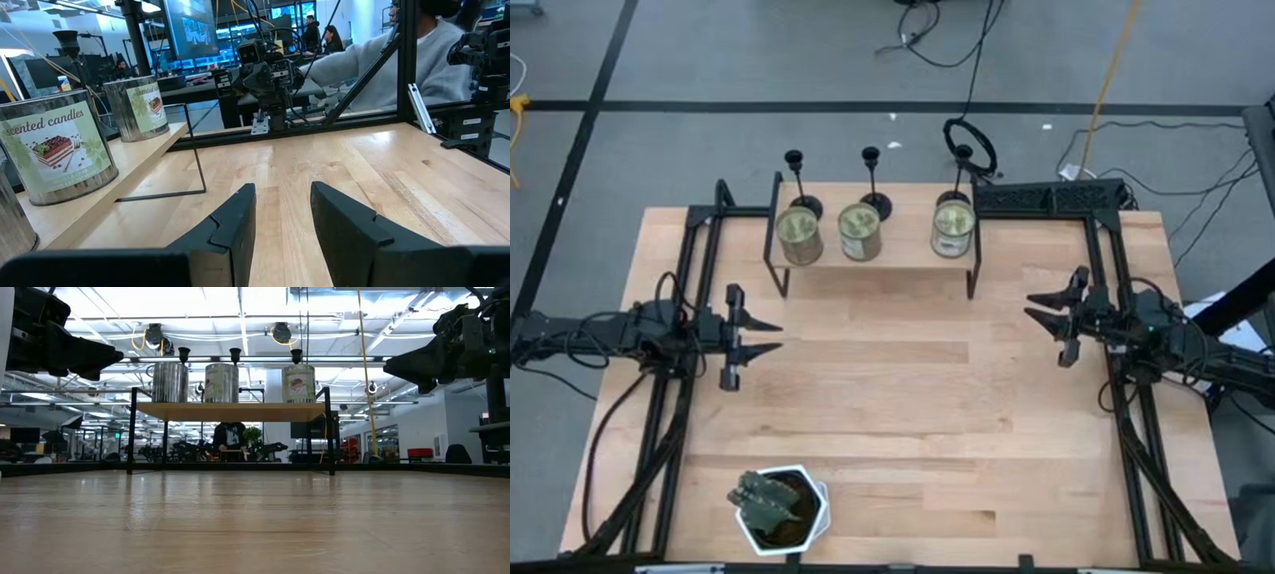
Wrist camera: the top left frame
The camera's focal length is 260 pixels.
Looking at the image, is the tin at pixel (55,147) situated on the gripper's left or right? left
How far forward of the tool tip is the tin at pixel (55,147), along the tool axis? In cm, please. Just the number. 9.9
